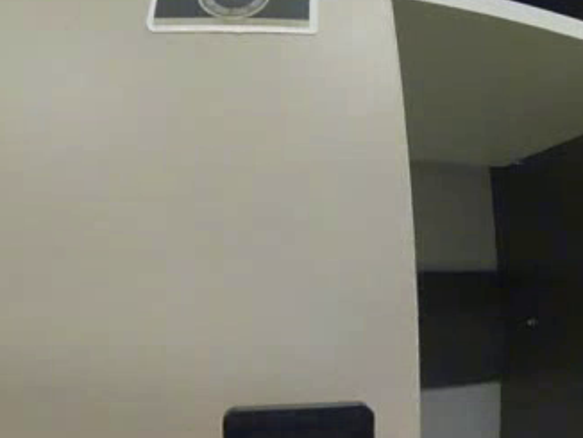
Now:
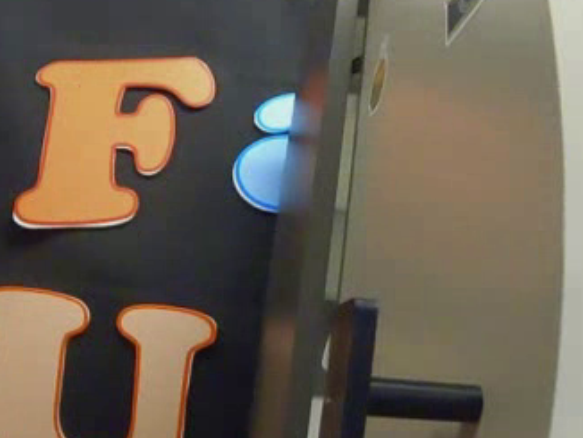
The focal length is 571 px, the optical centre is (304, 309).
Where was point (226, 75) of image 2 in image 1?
hidden
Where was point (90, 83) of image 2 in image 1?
out of view
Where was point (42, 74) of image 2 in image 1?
out of view
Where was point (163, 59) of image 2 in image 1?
out of view
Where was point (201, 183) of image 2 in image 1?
hidden
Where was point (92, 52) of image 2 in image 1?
out of view
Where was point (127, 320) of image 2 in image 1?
out of view
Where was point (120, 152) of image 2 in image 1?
out of view
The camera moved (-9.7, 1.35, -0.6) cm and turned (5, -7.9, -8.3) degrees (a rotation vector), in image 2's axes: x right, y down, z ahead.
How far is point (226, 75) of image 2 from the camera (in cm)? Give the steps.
Match in image 1: hidden, so can't triangulate
Depth ≈ 79.2 cm
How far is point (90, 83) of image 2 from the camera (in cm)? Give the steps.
Match in image 1: out of view, so can't triangulate
Depth ≈ 75.3 cm
